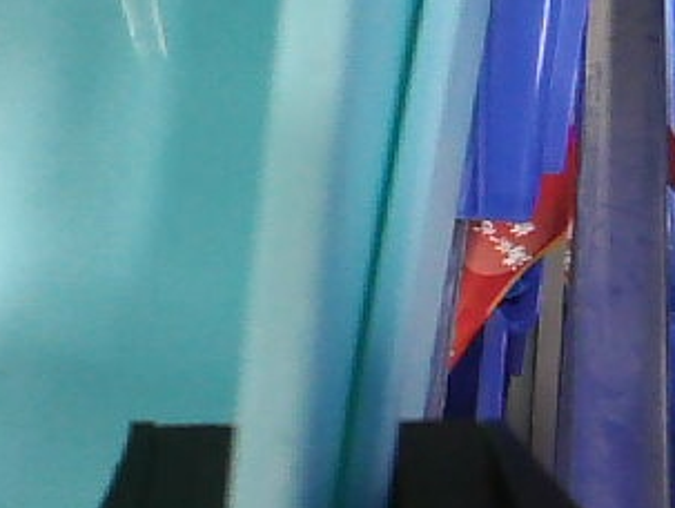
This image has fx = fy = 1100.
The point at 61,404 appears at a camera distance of 8.6 inches.
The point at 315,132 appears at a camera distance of 3.3 inches.
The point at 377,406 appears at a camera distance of 3.8 inches.
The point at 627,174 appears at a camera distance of 17.6 inches.
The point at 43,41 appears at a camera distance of 8.5 inches.
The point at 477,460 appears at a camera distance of 4.0 inches.
